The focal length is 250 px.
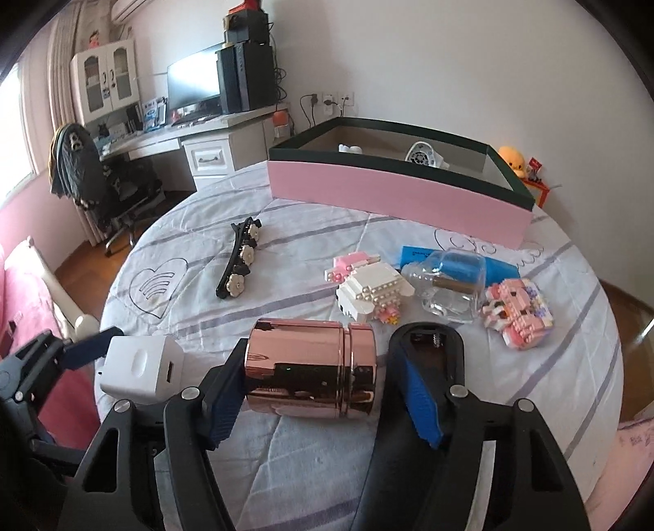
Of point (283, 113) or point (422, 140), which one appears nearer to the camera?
point (422, 140)

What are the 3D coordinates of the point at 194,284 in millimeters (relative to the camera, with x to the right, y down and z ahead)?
(-98, 3, 175)

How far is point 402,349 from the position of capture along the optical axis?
10.4 cm

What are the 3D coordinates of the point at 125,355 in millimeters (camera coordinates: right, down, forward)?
(-114, 44, 108)

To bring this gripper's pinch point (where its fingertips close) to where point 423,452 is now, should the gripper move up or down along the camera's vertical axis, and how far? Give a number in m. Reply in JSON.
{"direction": "down", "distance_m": 0.038}

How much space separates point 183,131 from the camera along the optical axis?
2.887 ft

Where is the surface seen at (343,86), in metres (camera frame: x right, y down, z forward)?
(0.109, -0.994, 1.011)

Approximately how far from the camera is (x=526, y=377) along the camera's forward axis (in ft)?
0.358

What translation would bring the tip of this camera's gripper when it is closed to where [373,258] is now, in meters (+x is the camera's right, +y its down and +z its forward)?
(0.034, -0.051, 0.040)

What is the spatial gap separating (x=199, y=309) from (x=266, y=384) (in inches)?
3.70

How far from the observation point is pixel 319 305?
0.527 ft

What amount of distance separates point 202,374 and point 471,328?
167mm

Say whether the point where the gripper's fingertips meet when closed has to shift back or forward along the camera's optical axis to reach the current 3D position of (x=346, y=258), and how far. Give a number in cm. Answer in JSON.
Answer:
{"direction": "forward", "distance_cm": 3.6}

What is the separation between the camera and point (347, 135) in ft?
1.311

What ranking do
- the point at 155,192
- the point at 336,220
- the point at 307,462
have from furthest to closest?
the point at 155,192 > the point at 336,220 > the point at 307,462

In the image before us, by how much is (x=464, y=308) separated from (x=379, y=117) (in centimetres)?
127.3

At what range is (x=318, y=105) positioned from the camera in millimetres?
1119

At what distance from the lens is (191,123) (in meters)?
0.939

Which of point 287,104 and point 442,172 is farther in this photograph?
point 287,104

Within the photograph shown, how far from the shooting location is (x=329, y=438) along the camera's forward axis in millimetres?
102

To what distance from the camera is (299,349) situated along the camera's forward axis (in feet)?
0.314

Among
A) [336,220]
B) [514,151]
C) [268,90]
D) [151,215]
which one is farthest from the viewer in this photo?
[151,215]

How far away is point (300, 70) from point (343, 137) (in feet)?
3.483

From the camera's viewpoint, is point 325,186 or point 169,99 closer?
point 325,186

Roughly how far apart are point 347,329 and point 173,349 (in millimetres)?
98

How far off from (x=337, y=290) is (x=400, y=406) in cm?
7.8

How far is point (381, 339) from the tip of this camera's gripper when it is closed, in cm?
3.5
